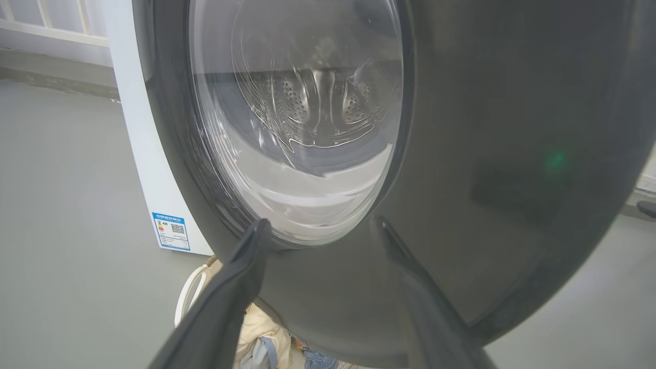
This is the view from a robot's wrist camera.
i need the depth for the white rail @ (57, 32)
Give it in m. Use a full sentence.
In camera coordinates, the white rail @ (57, 32) has a depth of 0.732 metres.
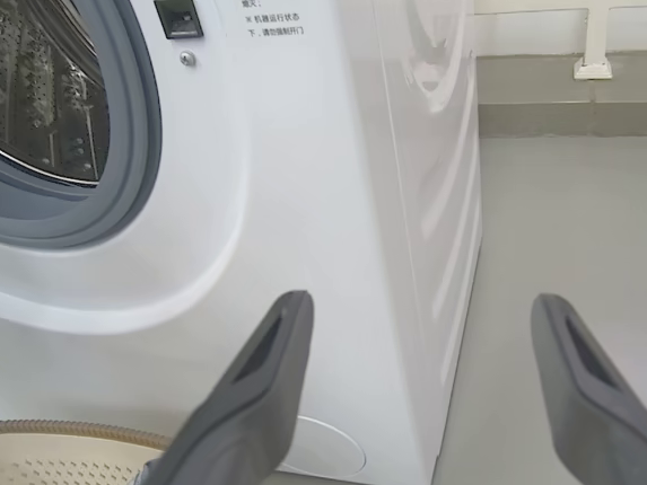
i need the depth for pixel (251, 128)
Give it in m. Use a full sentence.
In camera coordinates, pixel (251, 128) has a depth of 0.299 metres.
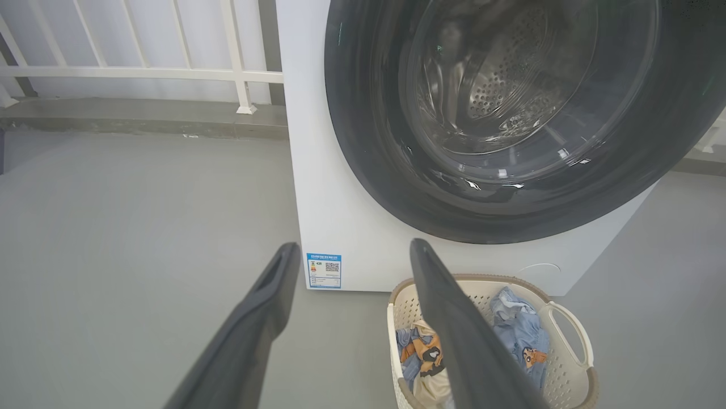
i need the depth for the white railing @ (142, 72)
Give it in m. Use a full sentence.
In camera coordinates, the white railing @ (142, 72) has a depth of 0.764 metres.
